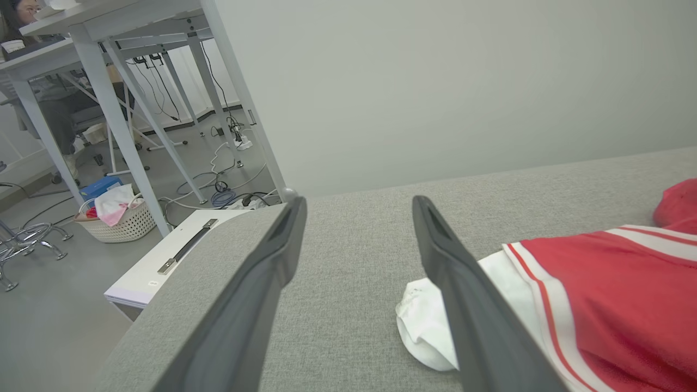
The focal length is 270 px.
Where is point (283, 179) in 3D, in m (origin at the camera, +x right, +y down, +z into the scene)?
(-0.162, -0.020, 0.686)

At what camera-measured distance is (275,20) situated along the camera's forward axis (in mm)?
483

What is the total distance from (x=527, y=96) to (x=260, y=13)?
0.534 meters

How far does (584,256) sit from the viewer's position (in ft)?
0.627

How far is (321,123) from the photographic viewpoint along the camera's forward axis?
58.6 centimetres

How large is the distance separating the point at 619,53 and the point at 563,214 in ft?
1.411

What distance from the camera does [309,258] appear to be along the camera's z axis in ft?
0.957

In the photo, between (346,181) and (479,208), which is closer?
(479,208)

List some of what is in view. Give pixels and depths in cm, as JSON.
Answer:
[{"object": "wicker basket", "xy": [136, 225], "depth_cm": 108.7}, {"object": "white cabinet", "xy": [164, 262], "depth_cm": 66.8}]

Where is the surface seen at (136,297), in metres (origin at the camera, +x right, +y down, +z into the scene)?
(-0.482, 0.254, 0.590)

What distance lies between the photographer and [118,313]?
80.9 cm

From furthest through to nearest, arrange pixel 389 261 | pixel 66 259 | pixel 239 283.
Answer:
1. pixel 66 259
2. pixel 389 261
3. pixel 239 283

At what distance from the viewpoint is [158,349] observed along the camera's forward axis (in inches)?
9.64

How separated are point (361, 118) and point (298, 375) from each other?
1.570 feet

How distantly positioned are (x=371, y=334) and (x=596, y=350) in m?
0.142

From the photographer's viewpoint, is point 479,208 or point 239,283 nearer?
point 239,283

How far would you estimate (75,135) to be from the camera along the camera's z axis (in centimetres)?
183.5

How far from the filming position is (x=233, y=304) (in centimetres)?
6.4
